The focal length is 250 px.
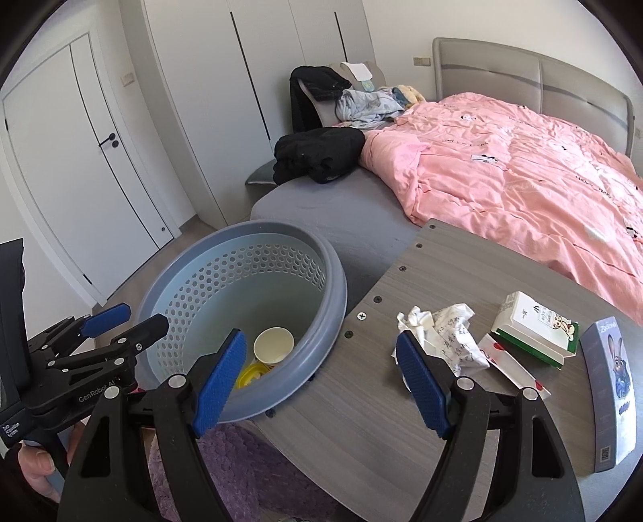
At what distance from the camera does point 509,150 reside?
2.183 feet

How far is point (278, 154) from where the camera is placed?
2.667 ft

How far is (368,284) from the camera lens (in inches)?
18.91

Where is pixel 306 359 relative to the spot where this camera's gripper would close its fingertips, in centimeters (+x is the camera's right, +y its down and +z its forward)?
(-1.3, 3.2, 4.7)

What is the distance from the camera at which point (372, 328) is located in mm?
214

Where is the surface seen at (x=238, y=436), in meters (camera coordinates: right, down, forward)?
(-0.149, 0.297, 0.345)

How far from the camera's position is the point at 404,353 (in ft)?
0.332

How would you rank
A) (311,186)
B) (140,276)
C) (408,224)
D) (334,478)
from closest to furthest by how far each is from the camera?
(334,478)
(408,224)
(311,186)
(140,276)

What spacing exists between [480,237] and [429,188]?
1.053 ft

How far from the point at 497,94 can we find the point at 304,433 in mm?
2241

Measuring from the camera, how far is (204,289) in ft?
1.168

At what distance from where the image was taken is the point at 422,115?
1060mm

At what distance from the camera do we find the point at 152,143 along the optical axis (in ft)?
4.201

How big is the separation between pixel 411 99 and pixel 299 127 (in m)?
0.771

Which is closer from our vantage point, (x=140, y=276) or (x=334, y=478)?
(x=334, y=478)

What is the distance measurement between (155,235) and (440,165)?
1.902 metres

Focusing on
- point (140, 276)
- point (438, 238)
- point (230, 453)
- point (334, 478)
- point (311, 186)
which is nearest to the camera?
point (334, 478)

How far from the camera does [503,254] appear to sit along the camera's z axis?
0.233 meters

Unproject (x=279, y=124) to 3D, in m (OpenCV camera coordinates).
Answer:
(-0.281, -0.963, 1.430)

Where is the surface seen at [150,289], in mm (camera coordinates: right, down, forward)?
(-231, 27, 274)

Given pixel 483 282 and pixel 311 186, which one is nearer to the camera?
pixel 483 282

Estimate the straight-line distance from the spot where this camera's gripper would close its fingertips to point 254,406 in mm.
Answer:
88

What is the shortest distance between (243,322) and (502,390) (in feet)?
1.321

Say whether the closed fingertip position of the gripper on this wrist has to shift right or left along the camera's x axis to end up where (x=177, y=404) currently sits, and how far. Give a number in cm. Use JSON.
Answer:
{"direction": "left", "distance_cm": 4.7}

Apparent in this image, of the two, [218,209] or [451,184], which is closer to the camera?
[451,184]

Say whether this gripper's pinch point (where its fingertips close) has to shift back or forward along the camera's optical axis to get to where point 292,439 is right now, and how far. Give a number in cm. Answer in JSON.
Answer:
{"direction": "forward", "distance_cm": 2.7}

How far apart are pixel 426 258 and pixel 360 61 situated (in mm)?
2371
